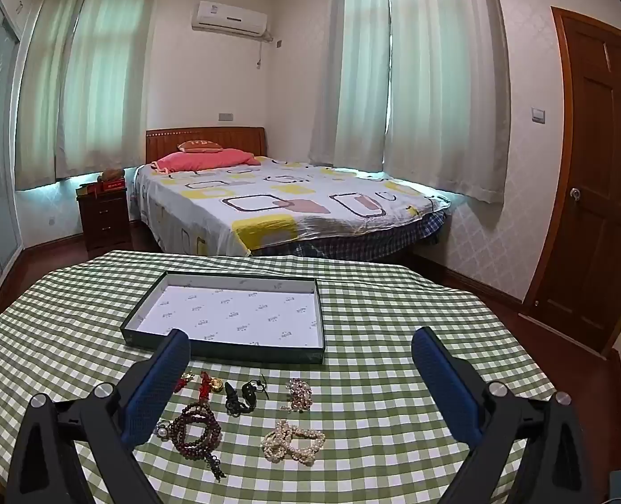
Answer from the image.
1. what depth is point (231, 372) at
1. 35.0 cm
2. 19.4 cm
1. 35.0 cm
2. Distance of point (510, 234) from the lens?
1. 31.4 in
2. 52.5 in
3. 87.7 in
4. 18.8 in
2. 52.5 in
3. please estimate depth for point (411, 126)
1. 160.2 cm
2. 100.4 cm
1. 160.2 cm
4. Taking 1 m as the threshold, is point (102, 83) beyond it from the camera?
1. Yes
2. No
1. Yes
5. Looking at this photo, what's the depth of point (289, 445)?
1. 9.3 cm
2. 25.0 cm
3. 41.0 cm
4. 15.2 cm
2. 25.0 cm
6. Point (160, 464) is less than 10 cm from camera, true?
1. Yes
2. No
2. No
